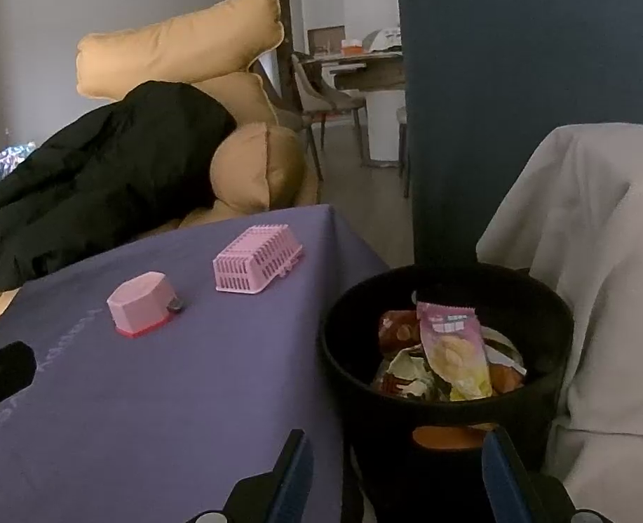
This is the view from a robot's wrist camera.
Quick one: depth of the spot at (320, 71)?
A. 1334 cm B. 331 cm C. 165 cm D. 665 cm
B
What's the z-distance of the spot at (219, 127) from the camera?
A. 175 cm B. 90 cm
B
Checking: how far is the spot at (641, 196) from my camera right now?
A. 29 cm B. 41 cm C. 14 cm D. 20 cm
D
Depth estimate for the spot at (549, 400), please.
A. 26 cm B. 46 cm C. 80 cm
A
